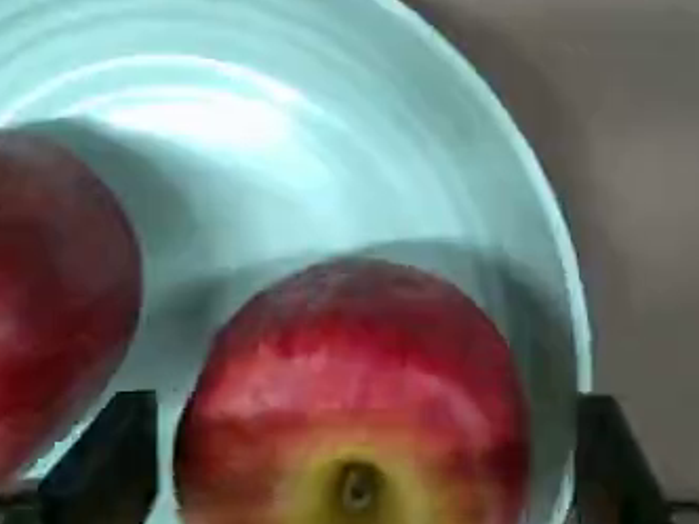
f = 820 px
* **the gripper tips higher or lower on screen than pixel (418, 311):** Lower.
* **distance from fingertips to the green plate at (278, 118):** 71 mm.
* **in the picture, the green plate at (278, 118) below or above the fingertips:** Above.
